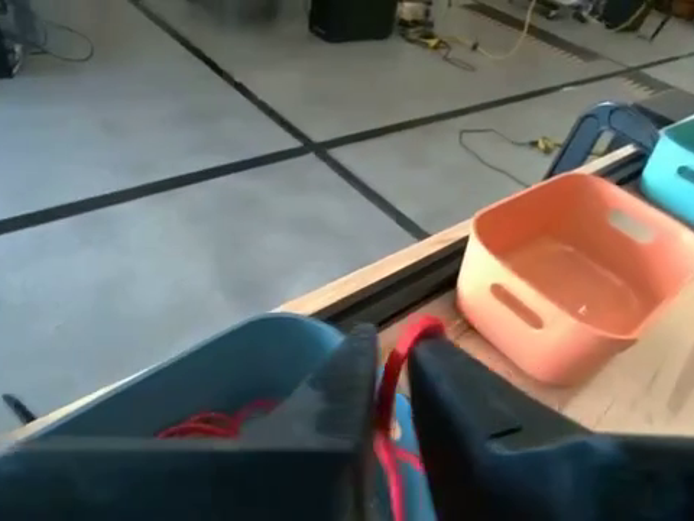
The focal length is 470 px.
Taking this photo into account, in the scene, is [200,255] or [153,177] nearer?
[200,255]

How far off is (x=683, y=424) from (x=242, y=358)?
24.9 cm

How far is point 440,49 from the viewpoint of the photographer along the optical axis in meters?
3.544

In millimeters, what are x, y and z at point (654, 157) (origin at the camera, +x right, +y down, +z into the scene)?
(294, -99, 441)

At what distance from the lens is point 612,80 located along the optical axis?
3.773 m

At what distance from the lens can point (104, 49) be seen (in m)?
2.481

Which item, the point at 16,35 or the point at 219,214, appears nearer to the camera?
the point at 219,214

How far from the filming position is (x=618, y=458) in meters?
0.035

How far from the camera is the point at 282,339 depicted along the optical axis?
7.47 inches

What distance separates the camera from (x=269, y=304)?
1396 mm

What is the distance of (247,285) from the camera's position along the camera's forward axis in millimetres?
1435

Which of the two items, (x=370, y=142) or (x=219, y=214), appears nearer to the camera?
(x=219, y=214)

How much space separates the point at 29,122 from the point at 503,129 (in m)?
2.307

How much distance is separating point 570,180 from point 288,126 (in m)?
2.029

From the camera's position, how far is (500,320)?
0.255 metres

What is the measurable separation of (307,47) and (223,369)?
321.7 cm

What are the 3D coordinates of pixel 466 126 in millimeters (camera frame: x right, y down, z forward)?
(664, -743, 2598)

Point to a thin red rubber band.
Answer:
[385,418]
